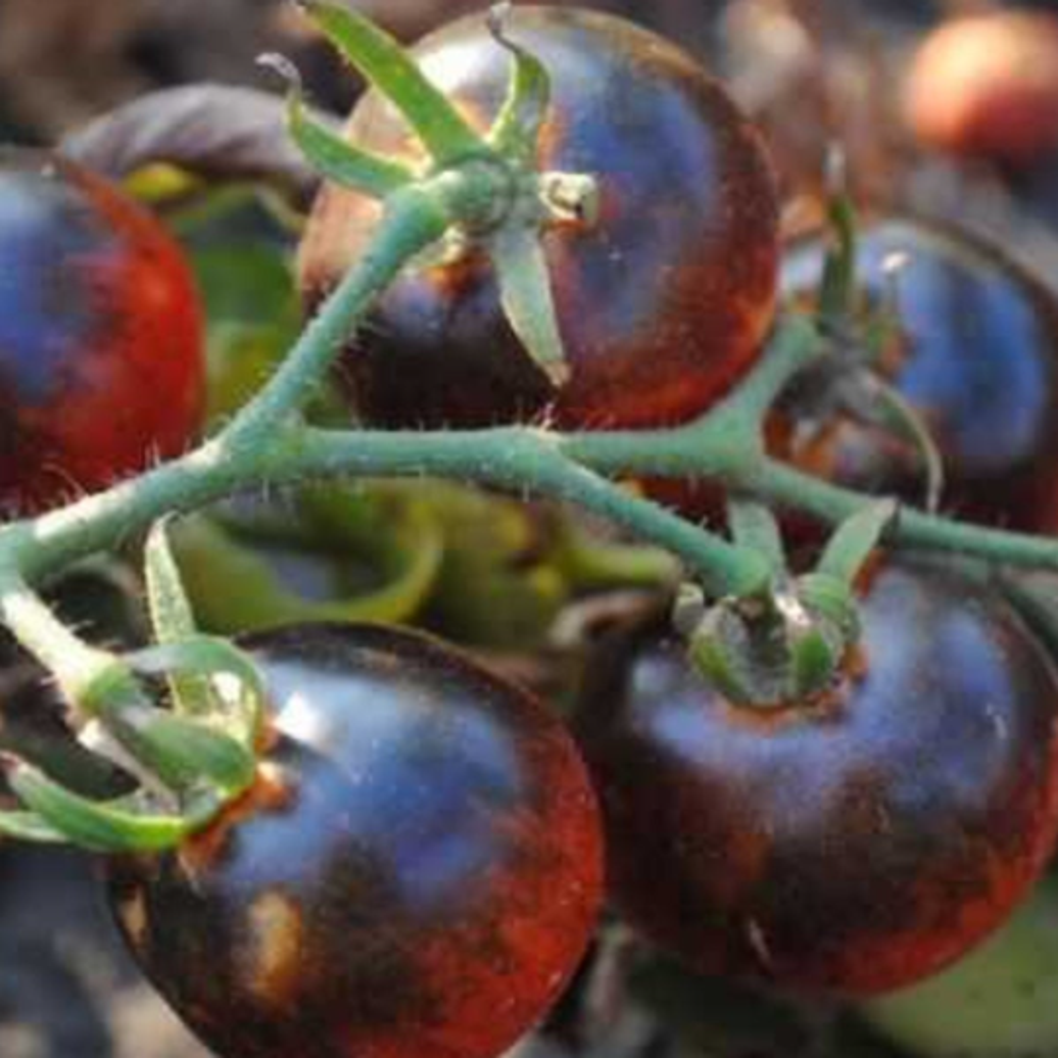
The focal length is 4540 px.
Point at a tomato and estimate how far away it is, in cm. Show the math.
Position in the image: (606, 273)
Edges: (355, 390), (747, 124)
Span in pixels = √((747 - 355)² + (390 - 124)²) = 474 px
True span ≈ 4.2 cm
Depth = focal length × true span / span in pixels = 4540 × 4.2 / 474 = 40.2 cm
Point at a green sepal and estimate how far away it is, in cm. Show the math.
Position in the image: (102, 816)
Edges: (10, 786), (187, 835)
Span in pixels = √((187 - 10)² + (835 - 786)²) = 184 px
True span ≈ 1.4 cm
Depth = focal length × true span / span in pixels = 4540 × 1.4 / 184 = 34.5 cm
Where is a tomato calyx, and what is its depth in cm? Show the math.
Position in the image: (782, 616)
Edges: (716, 688), (890, 502)
Span in pixels = √((890 - 716)² + (688 - 502)²) = 255 px
True span ≈ 2.2 cm
Depth = focal length × true span / span in pixels = 4540 × 2.2 / 255 = 39.2 cm
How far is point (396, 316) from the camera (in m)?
0.397
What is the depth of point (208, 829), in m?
0.363
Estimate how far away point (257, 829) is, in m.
0.363
